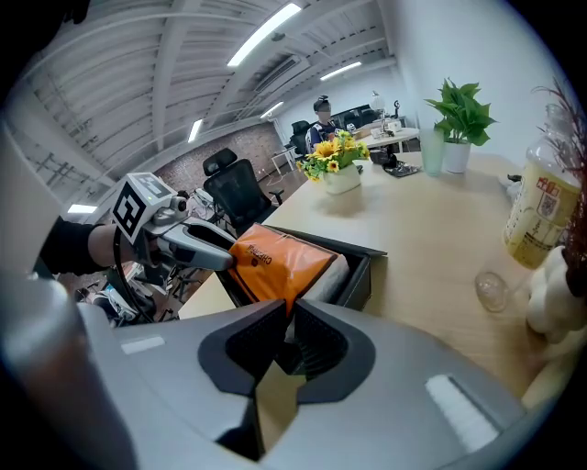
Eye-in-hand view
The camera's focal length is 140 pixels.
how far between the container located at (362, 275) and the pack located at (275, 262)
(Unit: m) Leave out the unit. 0.085
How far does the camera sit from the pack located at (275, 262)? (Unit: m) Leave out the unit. 0.133
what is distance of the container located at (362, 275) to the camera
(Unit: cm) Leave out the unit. 12.0
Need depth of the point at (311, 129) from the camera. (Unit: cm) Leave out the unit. 159.0
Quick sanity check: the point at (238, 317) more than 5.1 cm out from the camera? Yep.
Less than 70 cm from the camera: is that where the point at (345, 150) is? Yep.
